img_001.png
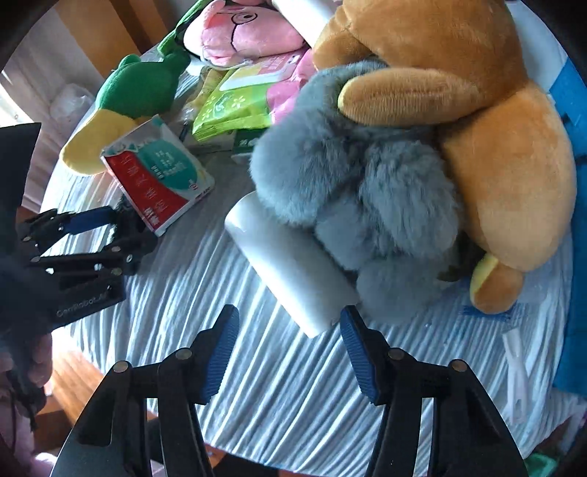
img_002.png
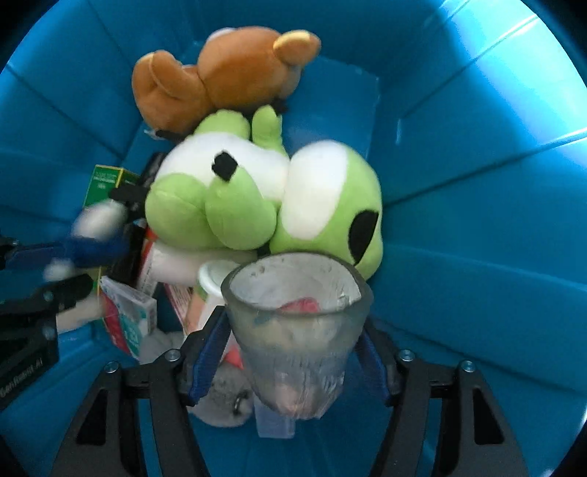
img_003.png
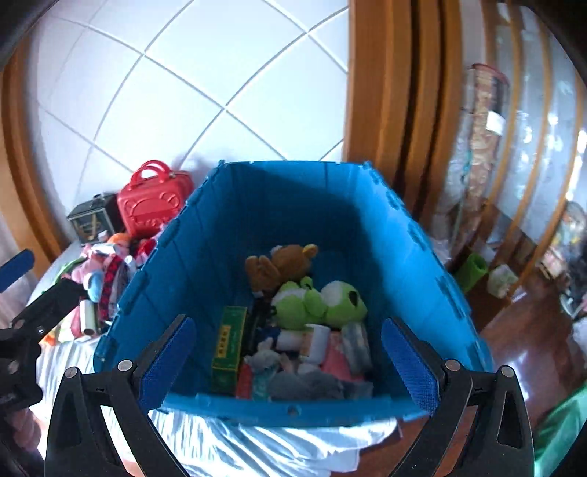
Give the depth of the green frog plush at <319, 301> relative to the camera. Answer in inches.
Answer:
About 17.5 inches
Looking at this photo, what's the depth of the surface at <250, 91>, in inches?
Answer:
About 25.2 inches
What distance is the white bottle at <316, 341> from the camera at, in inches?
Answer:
About 15.2 inches
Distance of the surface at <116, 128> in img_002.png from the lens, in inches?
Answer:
About 7.3 inches
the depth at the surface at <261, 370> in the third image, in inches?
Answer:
About 15.1 inches
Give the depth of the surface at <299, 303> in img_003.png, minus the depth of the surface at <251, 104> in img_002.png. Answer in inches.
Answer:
10.2 inches
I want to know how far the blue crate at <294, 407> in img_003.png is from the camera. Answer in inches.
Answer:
About 5.6 inches
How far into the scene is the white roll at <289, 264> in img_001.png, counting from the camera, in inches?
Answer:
About 5.2 inches
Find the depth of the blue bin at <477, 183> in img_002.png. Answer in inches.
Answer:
About 3.6 inches
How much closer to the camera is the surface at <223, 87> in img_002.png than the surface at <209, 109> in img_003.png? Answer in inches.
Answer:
19.4 inches
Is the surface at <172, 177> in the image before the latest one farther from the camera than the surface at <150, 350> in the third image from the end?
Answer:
No
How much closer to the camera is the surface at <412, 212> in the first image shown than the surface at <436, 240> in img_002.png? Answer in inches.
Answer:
1.6 inches
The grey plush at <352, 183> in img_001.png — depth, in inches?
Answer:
About 3.7 inches
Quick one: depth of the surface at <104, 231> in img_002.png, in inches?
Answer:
About 4.7 inches
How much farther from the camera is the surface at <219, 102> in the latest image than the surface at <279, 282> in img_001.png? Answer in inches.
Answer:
20.0 inches
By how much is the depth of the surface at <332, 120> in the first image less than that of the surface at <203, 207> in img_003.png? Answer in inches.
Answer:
13.2 inches
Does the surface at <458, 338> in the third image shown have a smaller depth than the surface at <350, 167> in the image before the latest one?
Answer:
No
